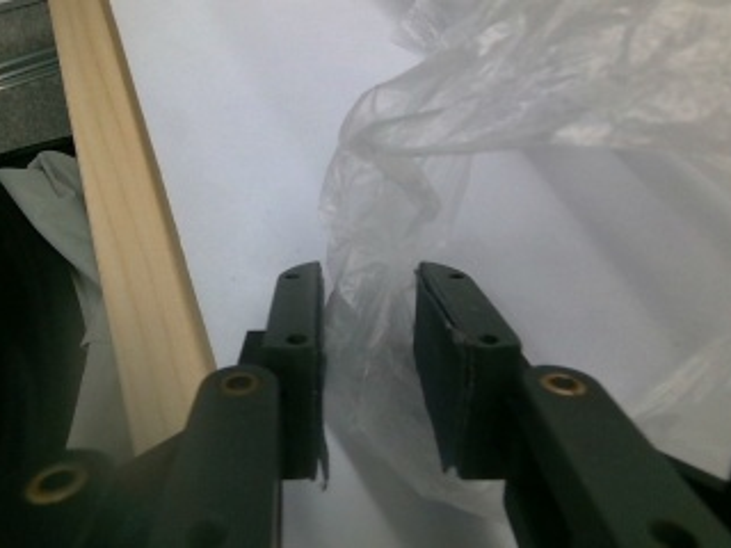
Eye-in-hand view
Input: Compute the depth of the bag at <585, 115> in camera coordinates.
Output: 147 millimeters
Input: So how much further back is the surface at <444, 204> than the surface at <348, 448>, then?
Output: 36 millimeters
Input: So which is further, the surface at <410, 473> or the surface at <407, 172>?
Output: The surface at <407, 172>
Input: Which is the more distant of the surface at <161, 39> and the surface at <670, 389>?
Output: The surface at <161, 39>
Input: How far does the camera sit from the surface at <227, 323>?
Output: 109 millimeters
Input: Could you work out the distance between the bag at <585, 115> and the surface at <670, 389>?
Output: 79 millimeters
